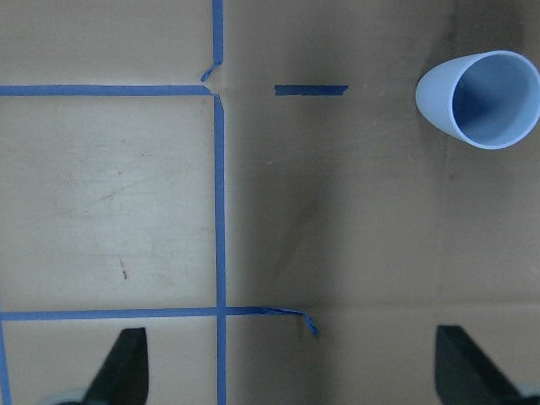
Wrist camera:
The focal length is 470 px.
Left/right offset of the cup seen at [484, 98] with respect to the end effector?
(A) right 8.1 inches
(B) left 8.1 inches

(A) right 8.1 inches

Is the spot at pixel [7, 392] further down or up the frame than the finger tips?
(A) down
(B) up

(A) down

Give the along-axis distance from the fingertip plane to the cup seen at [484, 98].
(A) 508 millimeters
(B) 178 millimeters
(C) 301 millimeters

(C) 301 millimeters

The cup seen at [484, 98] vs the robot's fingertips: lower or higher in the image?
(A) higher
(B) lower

(A) higher

